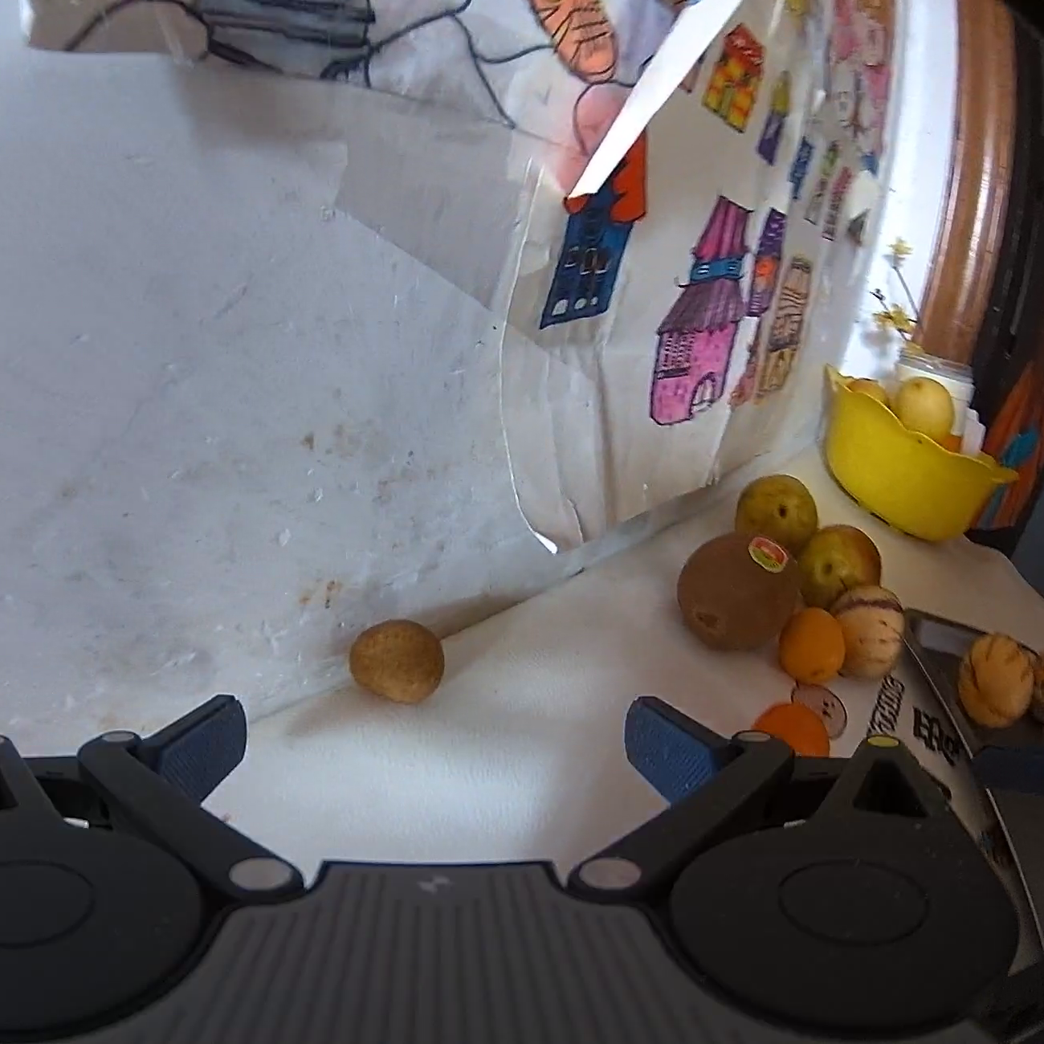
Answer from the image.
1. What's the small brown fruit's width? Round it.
3 cm
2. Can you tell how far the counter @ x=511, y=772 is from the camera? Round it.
18 cm
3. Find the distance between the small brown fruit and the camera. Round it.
18 cm
